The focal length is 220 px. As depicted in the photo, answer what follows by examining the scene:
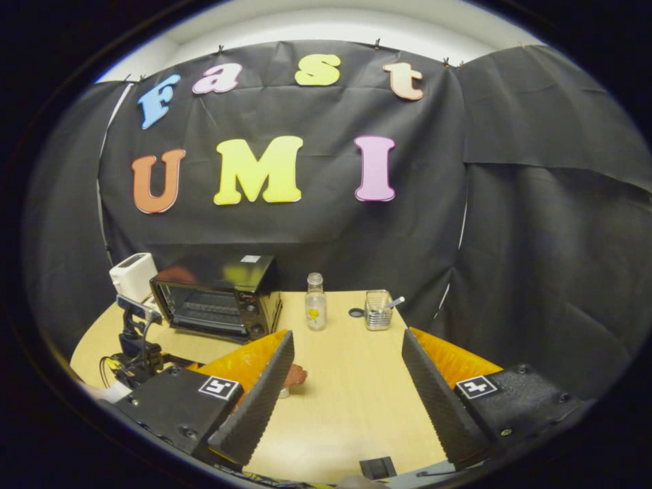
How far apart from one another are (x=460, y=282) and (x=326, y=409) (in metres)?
0.886

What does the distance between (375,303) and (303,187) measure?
1.850 feet

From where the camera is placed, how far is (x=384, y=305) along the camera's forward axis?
61.3 cm

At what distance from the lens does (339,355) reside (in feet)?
1.627

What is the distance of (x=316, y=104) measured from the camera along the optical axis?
2.455 ft

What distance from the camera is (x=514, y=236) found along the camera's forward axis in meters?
0.583

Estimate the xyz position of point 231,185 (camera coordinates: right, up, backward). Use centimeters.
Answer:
(-39.5, 27.9, -81.1)

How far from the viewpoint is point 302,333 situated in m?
0.589

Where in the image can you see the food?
(297,374)

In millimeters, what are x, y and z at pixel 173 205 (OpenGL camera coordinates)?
(-695, 204, -795)

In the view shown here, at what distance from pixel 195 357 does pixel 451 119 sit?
142.9cm

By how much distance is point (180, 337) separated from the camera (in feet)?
1.643

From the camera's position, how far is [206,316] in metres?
0.548

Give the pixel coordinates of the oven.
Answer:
(217, 295)

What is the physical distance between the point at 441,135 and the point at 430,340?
103.2 cm

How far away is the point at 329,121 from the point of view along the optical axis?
773 millimetres

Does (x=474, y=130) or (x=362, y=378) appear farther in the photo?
(x=474, y=130)

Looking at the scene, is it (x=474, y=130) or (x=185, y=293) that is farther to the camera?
(x=474, y=130)
